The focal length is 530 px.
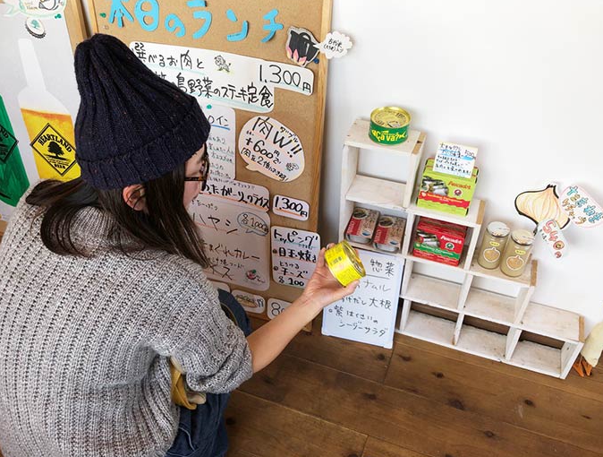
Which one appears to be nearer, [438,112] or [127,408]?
[127,408]

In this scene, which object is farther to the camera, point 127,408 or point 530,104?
point 530,104

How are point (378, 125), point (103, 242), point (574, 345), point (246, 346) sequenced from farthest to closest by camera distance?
point (574, 345)
point (378, 125)
point (246, 346)
point (103, 242)

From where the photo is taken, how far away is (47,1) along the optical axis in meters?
1.61

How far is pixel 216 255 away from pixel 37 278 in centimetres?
93

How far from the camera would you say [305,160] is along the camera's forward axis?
1.57 meters

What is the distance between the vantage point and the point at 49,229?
98 cm

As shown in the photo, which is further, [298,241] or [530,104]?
[298,241]

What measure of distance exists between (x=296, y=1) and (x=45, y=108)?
1.04 m

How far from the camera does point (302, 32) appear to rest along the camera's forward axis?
1.36m

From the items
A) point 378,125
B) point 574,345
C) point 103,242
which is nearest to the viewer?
point 103,242

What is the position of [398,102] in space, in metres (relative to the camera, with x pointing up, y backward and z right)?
(0.34, -1.46, 0.27)

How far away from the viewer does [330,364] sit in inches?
70.8

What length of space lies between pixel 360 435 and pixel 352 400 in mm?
121

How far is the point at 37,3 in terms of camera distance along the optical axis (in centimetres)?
162

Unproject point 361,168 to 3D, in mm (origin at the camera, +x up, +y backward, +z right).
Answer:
(184, -1642, 186)

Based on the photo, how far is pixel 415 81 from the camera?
1.40 meters

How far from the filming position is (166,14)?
4.81ft

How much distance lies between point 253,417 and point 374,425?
1.22 feet

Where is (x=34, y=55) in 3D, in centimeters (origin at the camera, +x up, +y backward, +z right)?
(57, -174, -88)

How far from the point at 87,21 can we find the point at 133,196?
3.06ft

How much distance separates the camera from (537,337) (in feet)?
6.06

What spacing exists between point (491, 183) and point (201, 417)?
1006 millimetres
